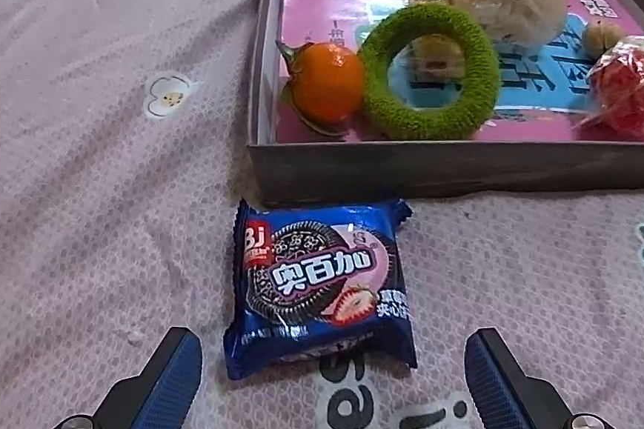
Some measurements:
Operator: Which way should a wrist camera swing, right or left, to re-center its view from the blue cookie packet seen at (317, 276) to the red-wrapped egg toy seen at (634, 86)?
Robot: Right
Operator: Which way would a fan aimed from the small orange seen at (326, 82) at the red-wrapped egg toy push the air, right or left as seen by the camera?
Robot: Right
Operator: Does a band rising from the image's bottom edge touch the blue cookie packet seen at (317, 276) before it touches the red-wrapped egg toy?
Robot: Yes
